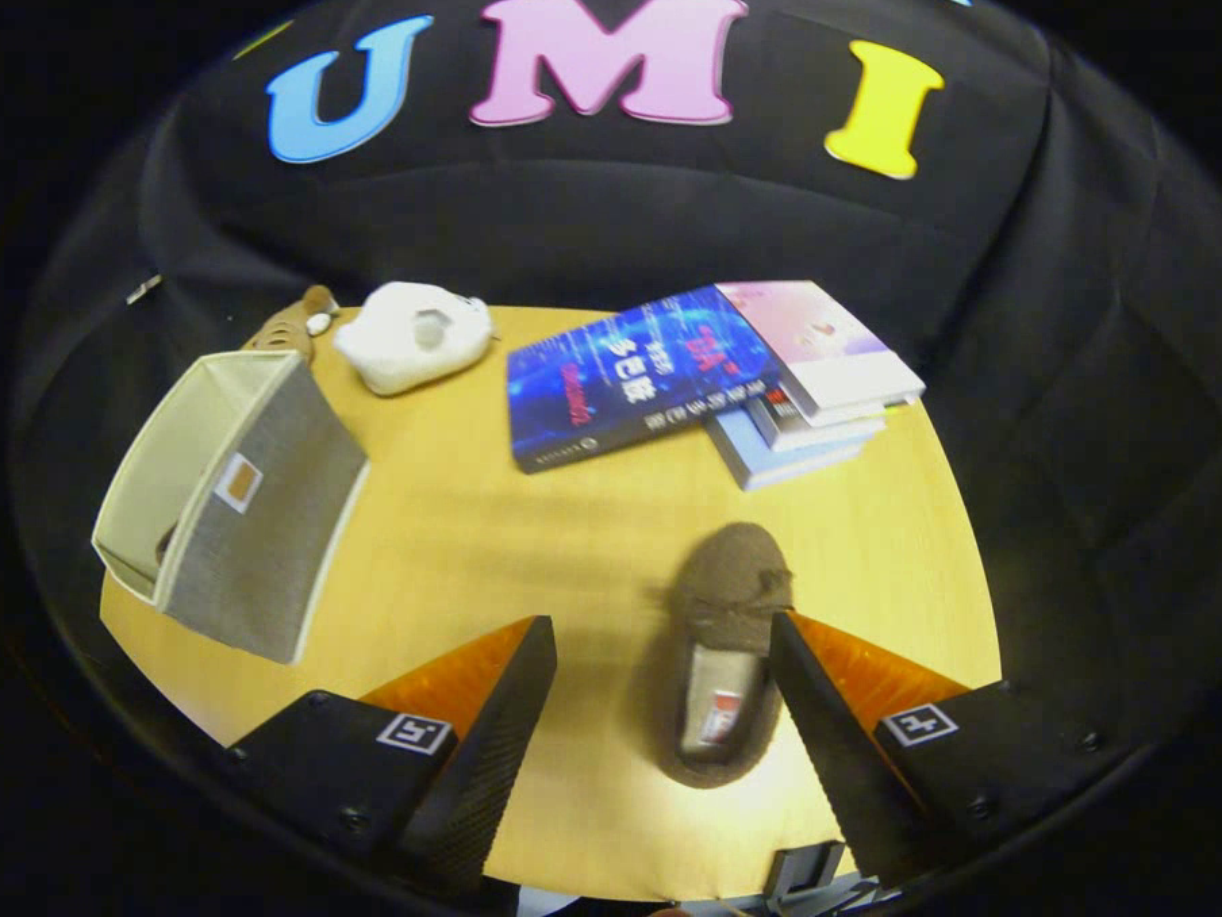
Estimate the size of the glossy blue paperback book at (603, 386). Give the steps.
Real size ≈ 26.6 cm
Edge pixels: (509, 418), (757, 335)
Size in the image = √((757 - 509)² + (418 - 335)²) = 262 px
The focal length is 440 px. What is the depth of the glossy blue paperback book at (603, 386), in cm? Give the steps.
Distance from the camera = focal length · real size / size in the image = 440 · 26.6 / 262 = 44.7 cm
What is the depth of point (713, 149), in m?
0.494
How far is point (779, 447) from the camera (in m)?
0.426
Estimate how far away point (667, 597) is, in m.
0.343
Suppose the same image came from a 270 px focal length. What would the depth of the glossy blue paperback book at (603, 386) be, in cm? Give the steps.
Distance from the camera = focal length · real size / size in the image = 270 · 26.6 / 262 = 27.4 cm
